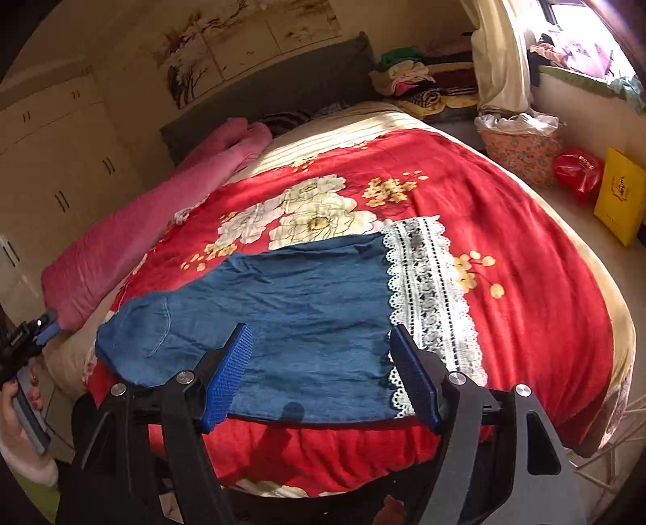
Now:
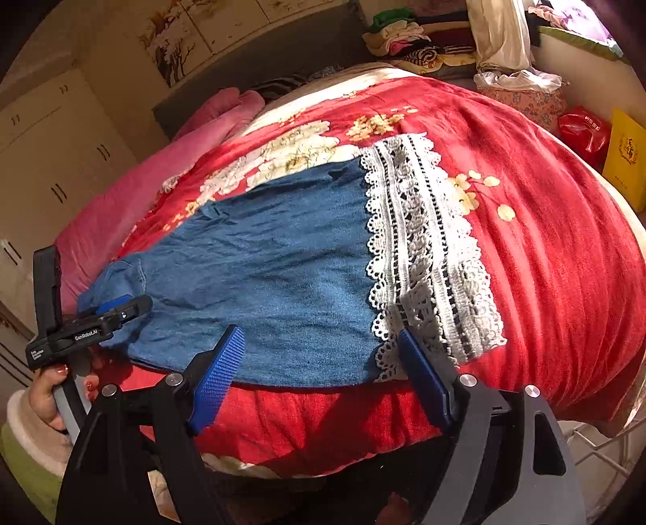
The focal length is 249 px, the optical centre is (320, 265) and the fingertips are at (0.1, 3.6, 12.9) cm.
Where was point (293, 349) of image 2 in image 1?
[332, 396]
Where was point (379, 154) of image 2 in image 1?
[399, 234]
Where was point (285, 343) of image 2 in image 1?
[325, 392]
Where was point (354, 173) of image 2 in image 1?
[377, 249]
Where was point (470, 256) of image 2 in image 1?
[470, 334]
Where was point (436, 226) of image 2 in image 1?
[444, 308]
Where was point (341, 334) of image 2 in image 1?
[369, 385]
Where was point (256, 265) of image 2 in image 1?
[294, 327]
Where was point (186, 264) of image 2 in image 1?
[220, 313]
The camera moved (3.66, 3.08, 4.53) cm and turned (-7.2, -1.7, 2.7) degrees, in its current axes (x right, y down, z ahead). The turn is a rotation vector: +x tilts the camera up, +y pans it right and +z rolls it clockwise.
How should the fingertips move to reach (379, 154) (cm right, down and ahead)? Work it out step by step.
Same point in image 1: (399, 234)
Lens distortion: too large to triangulate
Depth ≈ 20.3 cm
Right of the camera ≈ 5.2 cm
Down from the camera ≈ -10.0 cm
Offset = (right, down, depth) - fingertips = (5.2, -10.0, 20.3) - (0.1, 3.6, 12.9) = (5.1, -13.6, 7.4) cm
If I closed now, would that point be between the fingertips? no
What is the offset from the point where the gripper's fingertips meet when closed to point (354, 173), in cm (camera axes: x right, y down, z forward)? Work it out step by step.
Same point in image 1: (377, 249)
Lens distortion: too large to triangulate
Depth ≈ 21.1 cm
Right of the camera ≈ 3.0 cm
Down from the camera ≈ -8.3 cm
Offset = (right, down, depth) - fingertips = (3.0, -8.3, 21.1) - (0.1, 3.6, 12.9) = (2.9, -11.9, 8.2) cm
If I closed now, would that point be between the fingertips? no
